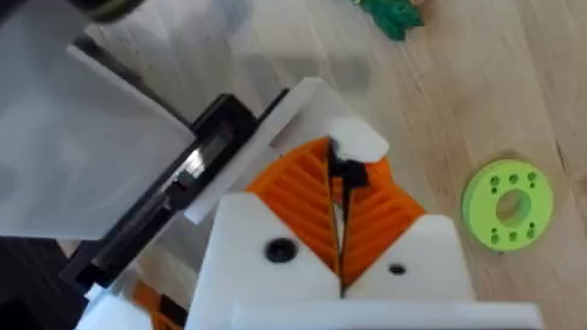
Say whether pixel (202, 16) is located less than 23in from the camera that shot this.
yes

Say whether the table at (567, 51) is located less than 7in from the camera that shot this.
no

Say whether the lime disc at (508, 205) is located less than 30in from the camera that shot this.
yes

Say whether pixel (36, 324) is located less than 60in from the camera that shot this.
yes

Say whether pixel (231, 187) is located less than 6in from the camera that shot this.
no

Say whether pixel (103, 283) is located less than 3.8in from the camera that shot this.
no

